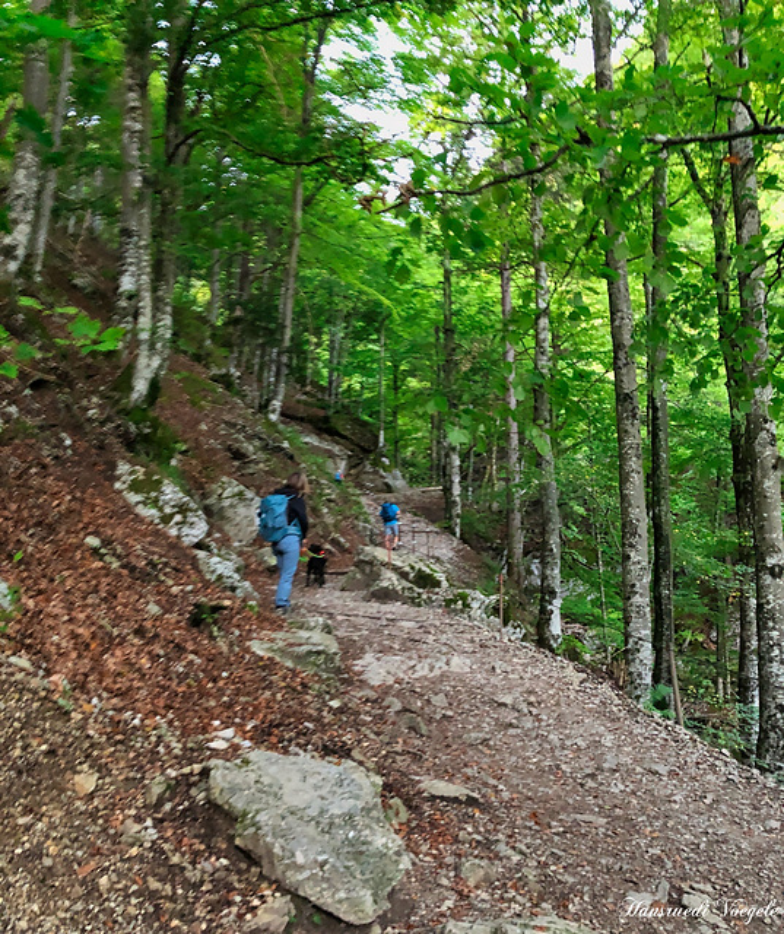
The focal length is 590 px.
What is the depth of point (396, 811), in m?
4.156
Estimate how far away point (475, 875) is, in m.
3.760
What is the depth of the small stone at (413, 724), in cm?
578.5
